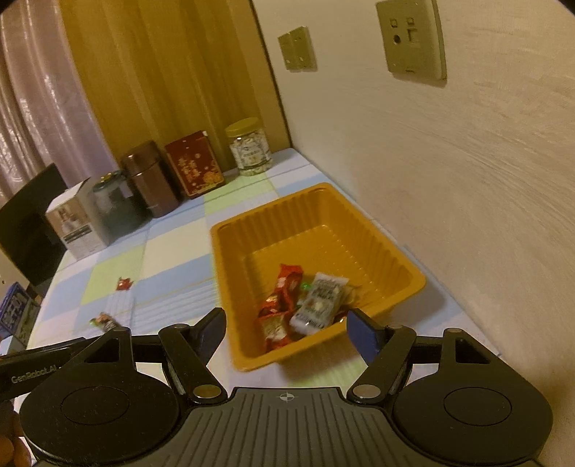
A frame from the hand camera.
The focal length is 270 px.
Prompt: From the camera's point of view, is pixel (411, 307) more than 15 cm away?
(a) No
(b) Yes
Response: b

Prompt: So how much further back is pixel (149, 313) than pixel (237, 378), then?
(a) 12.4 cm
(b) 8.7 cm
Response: a

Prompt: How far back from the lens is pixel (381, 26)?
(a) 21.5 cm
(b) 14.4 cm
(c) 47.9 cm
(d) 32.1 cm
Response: a

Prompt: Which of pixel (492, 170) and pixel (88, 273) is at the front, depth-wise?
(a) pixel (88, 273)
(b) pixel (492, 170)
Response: b

